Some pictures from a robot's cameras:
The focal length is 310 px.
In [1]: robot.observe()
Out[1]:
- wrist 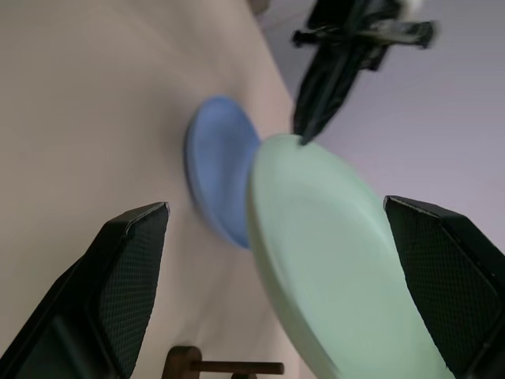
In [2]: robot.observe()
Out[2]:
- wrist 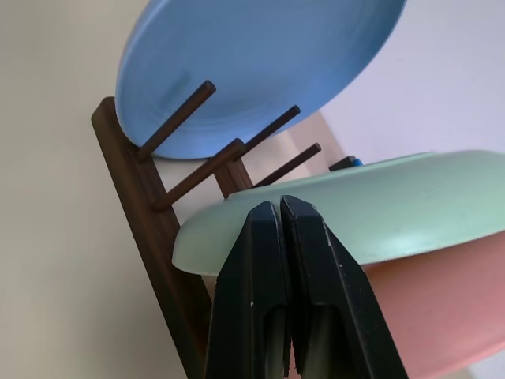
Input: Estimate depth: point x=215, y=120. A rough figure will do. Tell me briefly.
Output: 253 millimeters from the camera.
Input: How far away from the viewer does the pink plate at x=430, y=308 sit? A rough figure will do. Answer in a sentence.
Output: That's 95 millimeters.
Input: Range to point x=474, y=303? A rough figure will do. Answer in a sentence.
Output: Point x=474, y=303 sits about 92 millimeters away.
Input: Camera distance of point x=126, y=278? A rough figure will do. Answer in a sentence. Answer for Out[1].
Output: It's 67 millimeters away.
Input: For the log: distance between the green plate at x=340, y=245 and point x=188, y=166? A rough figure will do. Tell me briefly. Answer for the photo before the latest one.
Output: ~164 millimeters
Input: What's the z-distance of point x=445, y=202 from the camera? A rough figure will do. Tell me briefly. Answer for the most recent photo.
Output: 94 millimeters, roughly.
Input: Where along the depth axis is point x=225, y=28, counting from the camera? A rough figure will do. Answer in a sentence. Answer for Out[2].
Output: It's 173 millimeters away.
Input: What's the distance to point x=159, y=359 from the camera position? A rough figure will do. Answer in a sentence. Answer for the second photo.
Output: It's 175 millimeters away.
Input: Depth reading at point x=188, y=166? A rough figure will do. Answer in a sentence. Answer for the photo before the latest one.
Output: Its depth is about 307 millimeters.
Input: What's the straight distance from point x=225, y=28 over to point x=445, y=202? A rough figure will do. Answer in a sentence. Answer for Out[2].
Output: It comes to 143 millimeters.
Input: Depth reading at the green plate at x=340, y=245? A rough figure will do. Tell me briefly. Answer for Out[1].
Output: 219 millimeters, roughly.
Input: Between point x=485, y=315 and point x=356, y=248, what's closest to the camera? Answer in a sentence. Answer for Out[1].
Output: It's point x=485, y=315.
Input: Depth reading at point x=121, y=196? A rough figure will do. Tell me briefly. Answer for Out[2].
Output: Depth: 205 millimeters.
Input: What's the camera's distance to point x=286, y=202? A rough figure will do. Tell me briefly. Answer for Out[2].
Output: Estimated at 91 millimeters.
